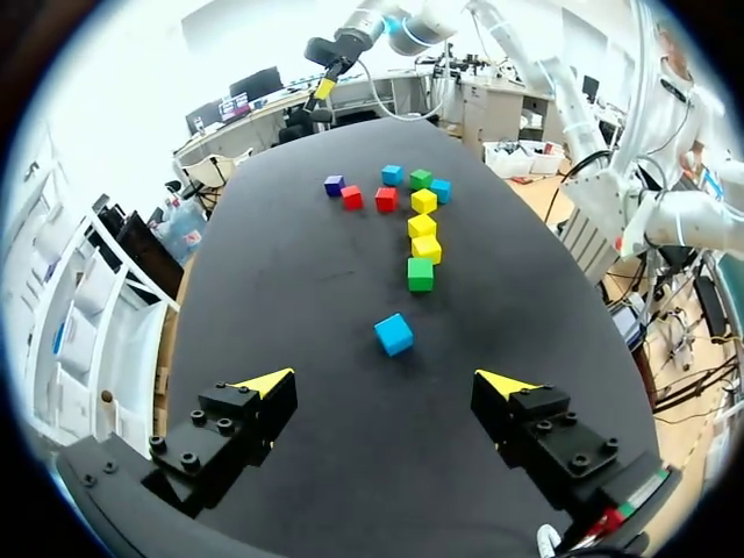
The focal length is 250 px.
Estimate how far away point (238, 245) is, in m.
0.412
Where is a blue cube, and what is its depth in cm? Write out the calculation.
Location: (393, 331)
Edges: (386, 318), (403, 350)
Size in pixels = √((403 - 386)² + (350 - 318)²) = 36 px
Real size ≈ 3.9 cm
Distance from the camera = focal length × real size / size in pixels = 250 × 3.9 / 36 = 27.1 cm
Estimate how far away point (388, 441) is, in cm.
20.9
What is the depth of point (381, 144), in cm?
59.0
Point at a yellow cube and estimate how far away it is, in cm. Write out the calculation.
Location: (424, 247)
Edges: (412, 249), (441, 249)
Size in pixels = 441 - 412 = 29 px
Real size ≈ 3.8 cm
Distance from the camera = focal length × real size / size in pixels = 250 × 3.8 / 29 = 32.8 cm
